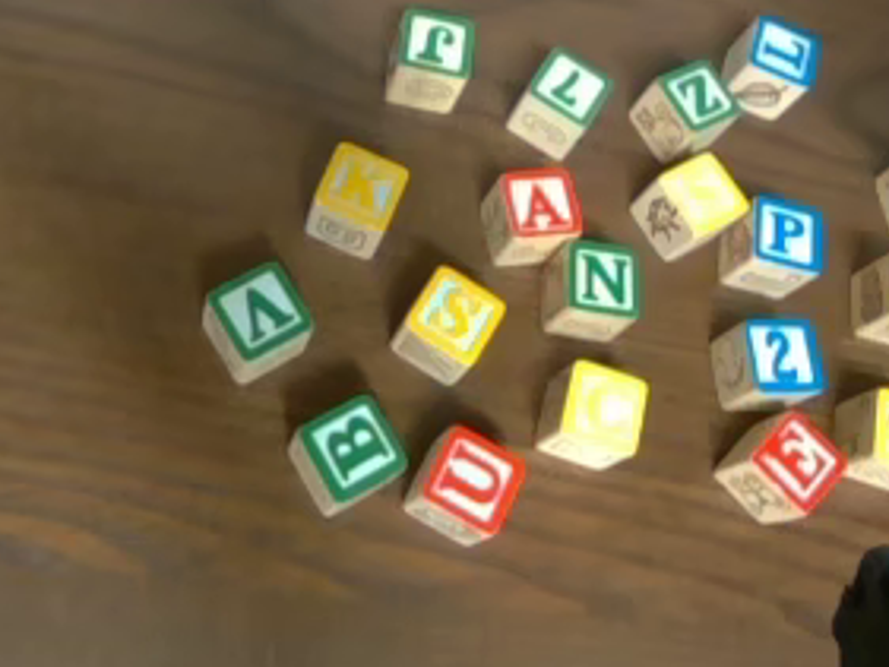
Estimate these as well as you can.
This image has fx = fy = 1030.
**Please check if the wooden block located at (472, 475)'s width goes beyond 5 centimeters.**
no

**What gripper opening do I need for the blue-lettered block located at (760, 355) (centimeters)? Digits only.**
3.9

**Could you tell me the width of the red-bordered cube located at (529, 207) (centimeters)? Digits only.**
3.8

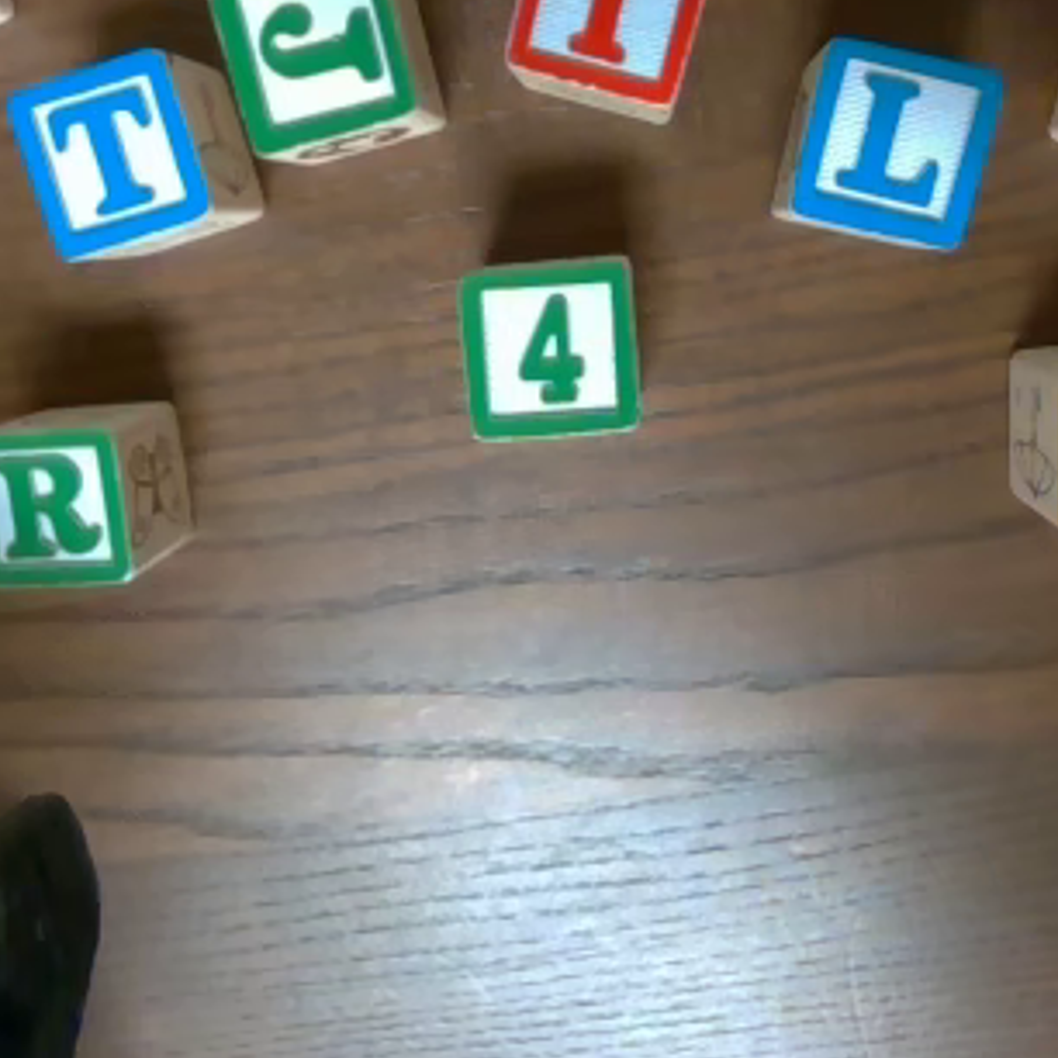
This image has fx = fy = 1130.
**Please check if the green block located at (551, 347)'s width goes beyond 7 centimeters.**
no

